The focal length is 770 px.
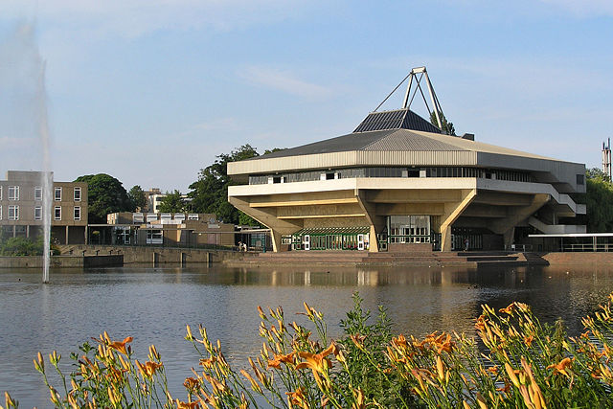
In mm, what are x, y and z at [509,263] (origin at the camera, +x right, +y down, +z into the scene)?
(17367, 5091, 66312)

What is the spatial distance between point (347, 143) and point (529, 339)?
73059mm

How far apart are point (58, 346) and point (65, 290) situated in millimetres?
20616

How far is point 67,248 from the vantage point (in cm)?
7975

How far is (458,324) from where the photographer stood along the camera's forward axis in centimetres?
2309

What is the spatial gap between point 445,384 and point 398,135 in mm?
74087

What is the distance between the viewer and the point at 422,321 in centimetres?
2388

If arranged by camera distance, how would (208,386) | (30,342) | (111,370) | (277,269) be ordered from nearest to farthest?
(111,370)
(208,386)
(30,342)
(277,269)

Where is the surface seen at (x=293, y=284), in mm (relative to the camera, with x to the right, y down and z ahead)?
(-744, 4573, 44500)

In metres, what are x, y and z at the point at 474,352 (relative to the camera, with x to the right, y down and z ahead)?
(1.66, 1.45, 7.62)

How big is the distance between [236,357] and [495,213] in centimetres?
6366

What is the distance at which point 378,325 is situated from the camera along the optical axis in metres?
9.14

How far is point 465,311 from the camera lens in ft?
88.9

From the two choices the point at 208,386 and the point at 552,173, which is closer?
the point at 208,386

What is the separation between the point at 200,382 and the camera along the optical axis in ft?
22.3

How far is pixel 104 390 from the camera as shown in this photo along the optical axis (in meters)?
7.10

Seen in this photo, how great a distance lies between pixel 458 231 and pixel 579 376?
71.6 meters

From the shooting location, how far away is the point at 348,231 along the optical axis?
77875 millimetres

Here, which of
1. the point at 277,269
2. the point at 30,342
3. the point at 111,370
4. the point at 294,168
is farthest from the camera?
the point at 294,168

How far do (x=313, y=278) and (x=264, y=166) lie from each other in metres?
29.8

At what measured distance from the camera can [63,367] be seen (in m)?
17.0

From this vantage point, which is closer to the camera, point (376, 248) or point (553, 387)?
point (553, 387)

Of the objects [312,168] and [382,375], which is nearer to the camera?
[382,375]
